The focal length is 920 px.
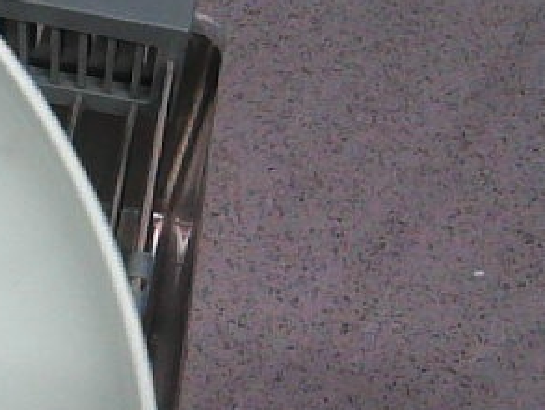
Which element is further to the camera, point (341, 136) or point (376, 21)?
point (376, 21)

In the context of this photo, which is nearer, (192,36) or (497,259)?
(497,259)

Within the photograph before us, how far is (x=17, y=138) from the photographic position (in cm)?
15.0

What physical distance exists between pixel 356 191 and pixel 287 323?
0.284 ft

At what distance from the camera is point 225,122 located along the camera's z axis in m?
0.492

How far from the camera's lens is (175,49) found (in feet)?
1.729

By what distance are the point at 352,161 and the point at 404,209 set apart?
0.037 m

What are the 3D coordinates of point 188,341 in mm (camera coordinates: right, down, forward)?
(-38, 63, 419)

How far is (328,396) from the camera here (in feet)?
1.377

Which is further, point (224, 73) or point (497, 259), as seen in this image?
point (224, 73)

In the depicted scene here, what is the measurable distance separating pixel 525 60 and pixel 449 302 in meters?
0.170

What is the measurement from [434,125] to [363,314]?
4.93 inches

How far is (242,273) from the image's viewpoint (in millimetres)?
445

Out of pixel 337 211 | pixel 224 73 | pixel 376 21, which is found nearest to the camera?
pixel 337 211

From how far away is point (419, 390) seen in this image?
0.430m

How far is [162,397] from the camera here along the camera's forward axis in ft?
1.343

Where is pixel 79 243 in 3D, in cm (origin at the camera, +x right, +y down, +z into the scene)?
(-3.1, 0.6, 14.5)

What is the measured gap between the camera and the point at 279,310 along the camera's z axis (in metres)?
0.439

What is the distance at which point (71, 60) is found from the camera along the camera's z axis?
54.4cm

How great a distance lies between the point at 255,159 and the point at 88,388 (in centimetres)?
34.6

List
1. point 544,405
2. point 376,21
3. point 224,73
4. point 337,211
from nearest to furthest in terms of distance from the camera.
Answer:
point 544,405
point 337,211
point 224,73
point 376,21

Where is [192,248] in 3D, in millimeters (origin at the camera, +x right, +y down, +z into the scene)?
(-39, 21, 452)

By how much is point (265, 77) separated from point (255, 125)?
34 mm
